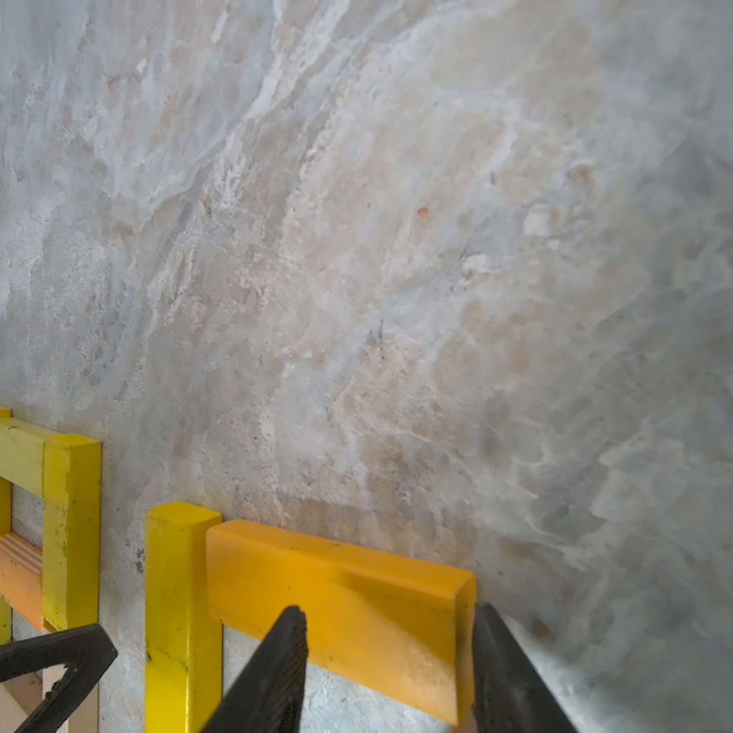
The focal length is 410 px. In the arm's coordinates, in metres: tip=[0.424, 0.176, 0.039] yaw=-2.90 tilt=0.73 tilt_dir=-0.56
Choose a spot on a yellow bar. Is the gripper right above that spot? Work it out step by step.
Yellow bar: pixel (182, 632)
Spot straight below the gripper: (402, 608)
Error right in the image ≈ -0.093 m
Error up in the image ≈ -0.031 m
Image right, in the arm's axes = (cos(yaw), sin(yaw)) = (cos(-2.90), sin(-2.90)) = (-0.971, -0.239)
Image up, in the arm's axes = (-sin(yaw), cos(yaw)) = (0.239, -0.971)
Move = error right * image right + error up * image up = -0.093 * (-0.971, -0.239) + (-0.031) * (0.239, -0.971) = (0.083, 0.052) m
Target = tip + move = (0.424, 0.176) + (0.083, 0.052) = (0.507, 0.228) m
Length of the move = sqrt(0.083^2 + 0.052^2) = 0.098 m
Lined up (within 0.02 m)? 0.098 >= 0.02, so no
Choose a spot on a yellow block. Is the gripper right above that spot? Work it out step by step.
Yellow block: pixel (72, 484)
Spot straight below the gripper: (402, 608)
Error right in the image ≈ -0.186 m
Error up in the image ≈ 0.010 m
Image right, in the arm's axes = (cos(yaw), sin(yaw)) = (cos(-2.90), sin(-2.90)) = (-0.971, -0.239)
Image up, in the arm's axes = (-sin(yaw), cos(yaw)) = (0.239, -0.971)
Move = error right * image right + error up * image up = -0.186 * (-0.971, -0.239) + 0.010 * (0.239, -0.971) = (0.183, 0.035) m
Target = tip + move = (0.424, 0.176) + (0.183, 0.035) = (0.607, 0.211) m
Length of the move = sqrt(0.183^2 + 0.035^2) = 0.186 m
Lined up (within 0.02 m)? 0.186 >= 0.02, so no
